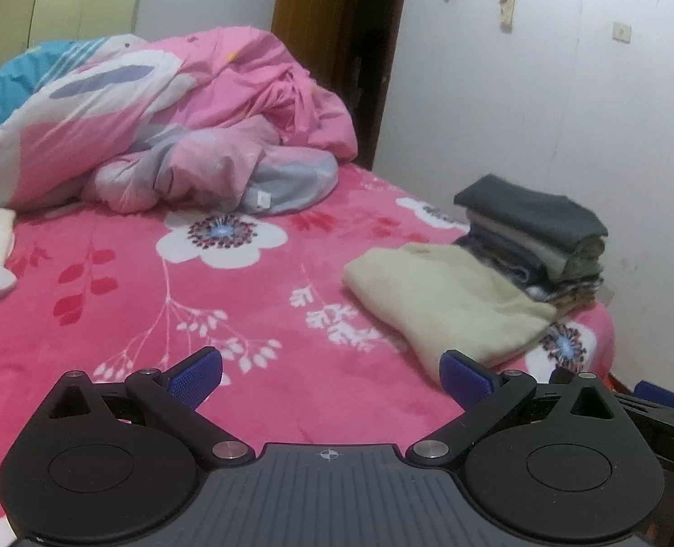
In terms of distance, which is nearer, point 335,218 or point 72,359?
point 72,359

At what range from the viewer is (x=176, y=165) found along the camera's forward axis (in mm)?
522

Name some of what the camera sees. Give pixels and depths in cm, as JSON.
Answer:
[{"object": "folded cream garment", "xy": [447, 297], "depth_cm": 40.2}, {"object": "pink floral bed", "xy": [193, 318], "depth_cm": 38.8}, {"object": "crumpled pink quilt", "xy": [184, 123], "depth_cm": 66.1}]

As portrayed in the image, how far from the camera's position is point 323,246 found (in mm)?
613

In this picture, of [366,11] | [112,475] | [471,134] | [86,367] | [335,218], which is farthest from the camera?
[366,11]

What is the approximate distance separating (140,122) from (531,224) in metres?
0.75

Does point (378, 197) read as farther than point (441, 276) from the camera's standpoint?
Yes

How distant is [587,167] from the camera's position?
3.434ft

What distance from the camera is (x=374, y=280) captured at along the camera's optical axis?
43.8 cm

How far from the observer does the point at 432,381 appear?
353 millimetres

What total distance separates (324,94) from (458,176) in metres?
0.92

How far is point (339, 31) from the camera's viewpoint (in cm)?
225.6

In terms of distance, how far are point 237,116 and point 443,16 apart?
4.931 ft

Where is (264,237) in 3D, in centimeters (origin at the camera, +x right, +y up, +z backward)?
(-13.2, 6.6, -60.5)

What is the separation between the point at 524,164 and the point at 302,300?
1339 mm

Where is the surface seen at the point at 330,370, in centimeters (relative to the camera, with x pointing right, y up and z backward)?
(-0.7, -10.3, -35.2)

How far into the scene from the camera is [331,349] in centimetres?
37.9

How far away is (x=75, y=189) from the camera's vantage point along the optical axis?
0.55m
